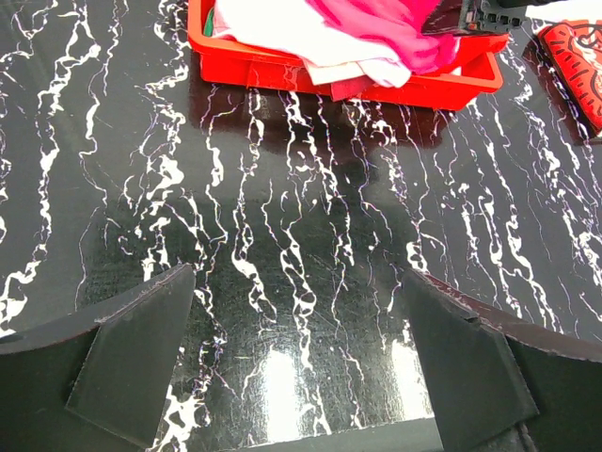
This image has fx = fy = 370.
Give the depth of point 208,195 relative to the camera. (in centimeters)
It's roughly 42.4 cm from the lens.
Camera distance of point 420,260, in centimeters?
46.9 cm or so.
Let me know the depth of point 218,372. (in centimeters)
Looks like 35.9 cm.
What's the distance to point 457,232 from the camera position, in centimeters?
Depth: 50.1 cm.
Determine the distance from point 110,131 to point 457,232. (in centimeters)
About 45.8 cm.
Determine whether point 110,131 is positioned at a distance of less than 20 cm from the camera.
No.
